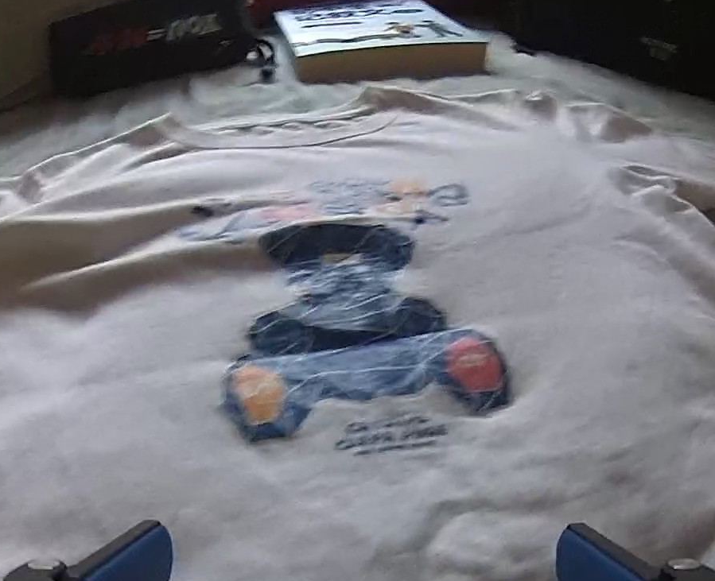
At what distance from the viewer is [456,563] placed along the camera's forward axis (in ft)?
0.495

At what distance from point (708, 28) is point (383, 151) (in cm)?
50.2

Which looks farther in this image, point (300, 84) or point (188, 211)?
point (300, 84)

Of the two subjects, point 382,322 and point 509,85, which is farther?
point 509,85

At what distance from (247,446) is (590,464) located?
0.113 m

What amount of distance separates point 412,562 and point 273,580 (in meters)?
0.039

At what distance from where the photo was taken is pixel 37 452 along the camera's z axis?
17.6cm

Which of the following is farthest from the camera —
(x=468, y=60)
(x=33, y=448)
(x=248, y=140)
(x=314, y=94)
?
(x=468, y=60)

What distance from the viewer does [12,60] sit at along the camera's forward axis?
51.2 cm

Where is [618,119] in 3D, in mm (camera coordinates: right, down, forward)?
(201, -141, 422)

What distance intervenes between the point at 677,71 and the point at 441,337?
0.574 meters

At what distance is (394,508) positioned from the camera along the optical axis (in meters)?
0.166

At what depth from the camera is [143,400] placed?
19.8cm

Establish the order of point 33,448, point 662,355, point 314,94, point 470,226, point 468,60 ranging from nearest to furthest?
point 33,448
point 662,355
point 470,226
point 314,94
point 468,60

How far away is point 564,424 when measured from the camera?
193mm

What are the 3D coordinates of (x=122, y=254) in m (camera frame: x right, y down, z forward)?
(-0.113, -0.020, 0.272)

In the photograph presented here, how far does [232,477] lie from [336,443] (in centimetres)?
3.5

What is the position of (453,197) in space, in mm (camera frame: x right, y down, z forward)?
(51, -50, 311)

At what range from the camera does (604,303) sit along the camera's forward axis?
0.246 m

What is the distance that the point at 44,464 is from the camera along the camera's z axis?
0.567 ft

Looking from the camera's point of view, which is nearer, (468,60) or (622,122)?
(622,122)

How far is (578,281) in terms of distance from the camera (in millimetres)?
257

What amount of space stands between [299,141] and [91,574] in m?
0.321
